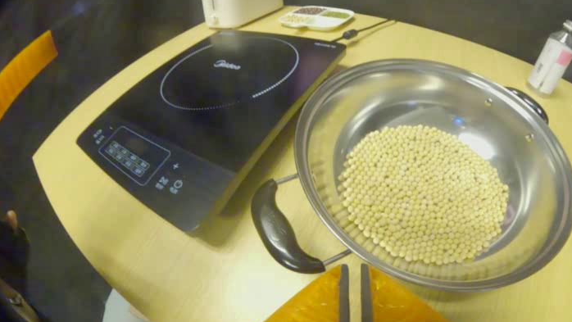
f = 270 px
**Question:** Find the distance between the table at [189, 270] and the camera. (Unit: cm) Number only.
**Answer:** 22

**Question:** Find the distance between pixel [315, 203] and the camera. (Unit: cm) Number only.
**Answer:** 17

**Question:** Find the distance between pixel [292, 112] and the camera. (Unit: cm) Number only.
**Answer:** 28

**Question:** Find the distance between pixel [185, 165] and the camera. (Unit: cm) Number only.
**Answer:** 23

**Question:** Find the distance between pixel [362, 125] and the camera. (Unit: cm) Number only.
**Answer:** 28

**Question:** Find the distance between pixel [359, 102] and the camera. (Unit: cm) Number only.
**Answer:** 28

